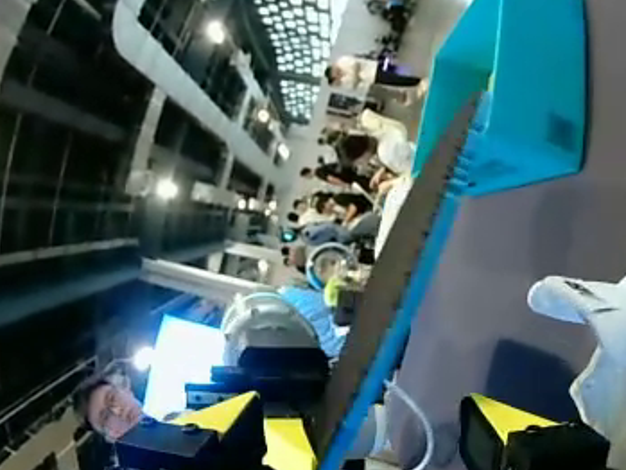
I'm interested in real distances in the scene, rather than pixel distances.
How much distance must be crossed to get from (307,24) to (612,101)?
25.960 ft

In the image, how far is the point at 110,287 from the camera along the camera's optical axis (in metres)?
6.047

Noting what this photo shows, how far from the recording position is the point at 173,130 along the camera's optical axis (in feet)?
22.275

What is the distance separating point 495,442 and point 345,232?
3.458m

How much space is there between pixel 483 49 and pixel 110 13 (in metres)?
5.804

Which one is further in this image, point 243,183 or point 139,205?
point 243,183

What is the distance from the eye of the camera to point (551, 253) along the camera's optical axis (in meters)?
0.414

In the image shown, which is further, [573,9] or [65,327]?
[65,327]

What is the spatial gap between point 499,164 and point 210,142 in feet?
26.258

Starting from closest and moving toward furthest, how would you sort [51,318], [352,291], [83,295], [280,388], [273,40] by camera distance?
[280,388], [352,291], [51,318], [83,295], [273,40]

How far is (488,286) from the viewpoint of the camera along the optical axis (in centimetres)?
58.0

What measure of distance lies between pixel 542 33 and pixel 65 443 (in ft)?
24.158

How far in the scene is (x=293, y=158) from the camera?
767.0cm

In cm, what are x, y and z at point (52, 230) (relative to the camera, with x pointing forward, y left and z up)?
(464.4, 388.4, 13.6)

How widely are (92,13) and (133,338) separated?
5.881m

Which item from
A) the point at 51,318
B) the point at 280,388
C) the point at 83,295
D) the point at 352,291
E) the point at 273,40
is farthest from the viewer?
the point at 273,40

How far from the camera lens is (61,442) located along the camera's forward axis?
15.170 ft

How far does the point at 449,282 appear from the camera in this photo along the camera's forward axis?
0.773 metres

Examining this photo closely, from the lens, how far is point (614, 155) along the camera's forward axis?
1.027ft

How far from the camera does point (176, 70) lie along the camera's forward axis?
621.6 cm

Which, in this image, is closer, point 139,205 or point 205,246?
point 139,205

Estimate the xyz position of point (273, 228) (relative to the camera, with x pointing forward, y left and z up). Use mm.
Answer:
(7729, 811, 132)

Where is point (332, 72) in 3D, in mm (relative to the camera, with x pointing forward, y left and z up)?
(5225, -235, 2402)
